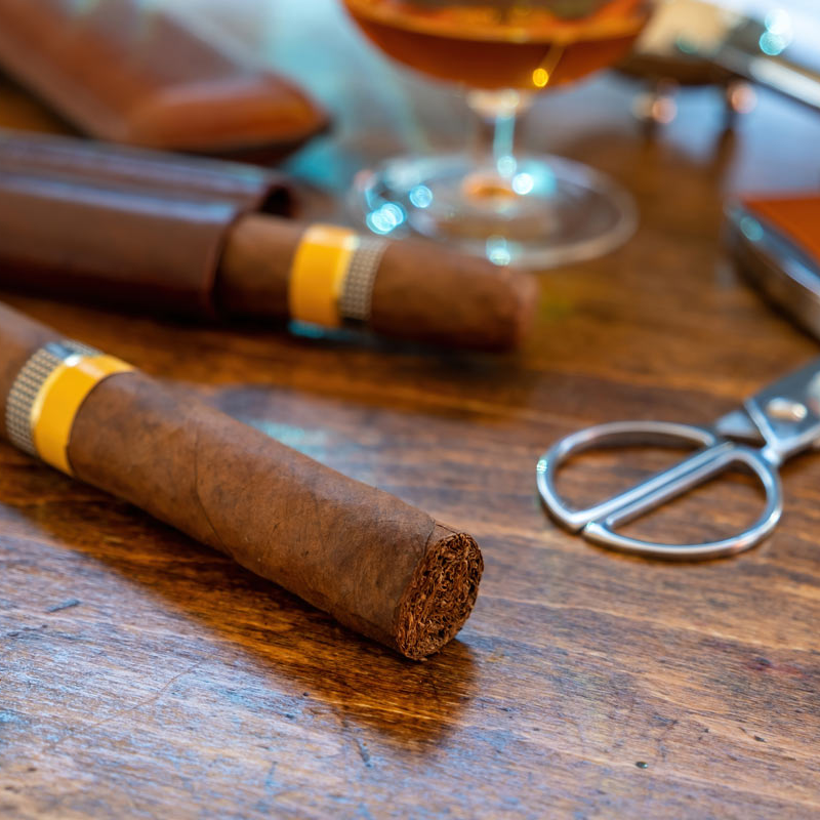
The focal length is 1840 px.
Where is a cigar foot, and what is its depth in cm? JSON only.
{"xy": [439, 596], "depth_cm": 29.5}
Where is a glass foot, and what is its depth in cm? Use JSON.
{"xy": [497, 208], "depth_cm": 43.9}
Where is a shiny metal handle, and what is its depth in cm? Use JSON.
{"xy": [658, 488], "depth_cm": 33.7}
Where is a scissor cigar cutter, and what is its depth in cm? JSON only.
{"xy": [722, 449], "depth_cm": 34.7}
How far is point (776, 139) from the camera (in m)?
0.52
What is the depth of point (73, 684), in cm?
29.1
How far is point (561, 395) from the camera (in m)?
0.37
